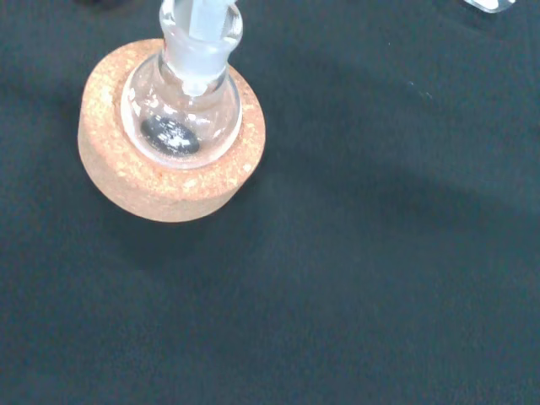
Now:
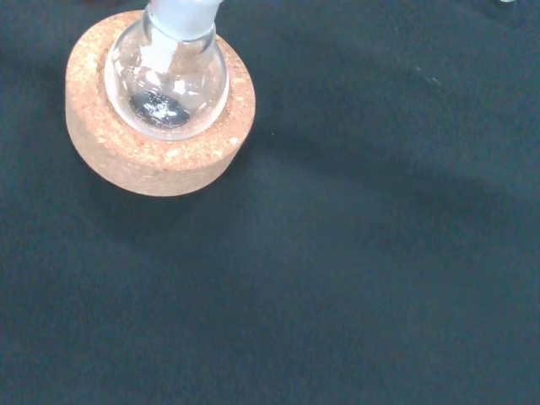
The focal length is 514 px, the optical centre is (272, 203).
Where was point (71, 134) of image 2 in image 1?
[85, 165]
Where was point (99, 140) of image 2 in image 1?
[119, 174]
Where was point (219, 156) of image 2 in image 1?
[234, 184]
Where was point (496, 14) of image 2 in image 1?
[482, 26]
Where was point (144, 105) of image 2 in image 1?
[159, 135]
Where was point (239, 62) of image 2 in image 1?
[248, 88]
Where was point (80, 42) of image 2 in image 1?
[94, 75]
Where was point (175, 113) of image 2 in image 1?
[190, 141]
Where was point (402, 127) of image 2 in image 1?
[399, 142]
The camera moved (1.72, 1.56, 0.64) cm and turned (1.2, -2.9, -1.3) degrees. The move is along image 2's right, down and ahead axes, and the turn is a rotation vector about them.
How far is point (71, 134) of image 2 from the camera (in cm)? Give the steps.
In image 1: (85, 165)
Lens distortion: small
Corrected for the turn = (85, 165) rotated by (-1.2, 2.9, 1.3) degrees = (115, 172)
Shift in x = 115 − 71 = 44 px
Pixels from centre = 115 − 272 = -157 px
Depth = (focal length × move right − pixels from centre × move ahead) ÷ shift = (514 × 1.72 − (-157) × 0.64) ÷ 44 = (884.08 − (-100.48)) ÷ 44 = 984.56 ÷ 44 = 22.4 cm
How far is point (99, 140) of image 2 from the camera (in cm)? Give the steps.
In image 1: (119, 174)
Lens distortion: small
Corrected for the turn = (119, 174) rotated by (-1.2, 2.9, 1.3) degrees = (148, 182)
Shift in x = 148 − 99 = 49 px
Pixels from centre = 148 − 272 = -124 px
Depth = (focal length × move right − pixels from centre × move ahead) ÷ shift = (514 × 1.72 − (-124) × 0.64) ÷ 49 = (884.08 − (-79.36)) ÷ 49 = 963.44 ÷ 49 = 19.7 cm
